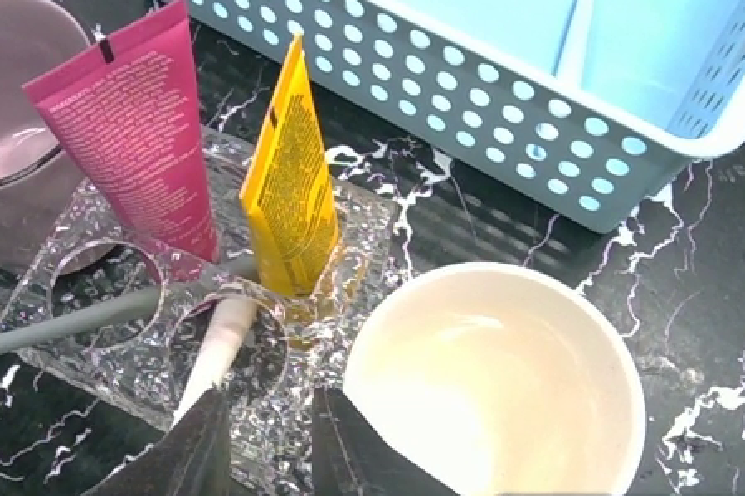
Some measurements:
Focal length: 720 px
I need the approach-axis distance from the fingertips to the yellow toothpaste tube at (286, 193).
Answer: roughly 6.0 centimeters
Project the fingertip-to-thin white plastic toothbrush at (579, 27) vector onto the approach axis: how long is it?
Answer: roughly 25.2 centimeters
L/R offset to the yellow toothpaste tube at (286, 193) from the tips?
Answer: 1.0 centimeters to the right
I need to line up with the thin white plastic toothbrush at (579, 27). How far sideways?
Answer: 16.0 centimeters to the right
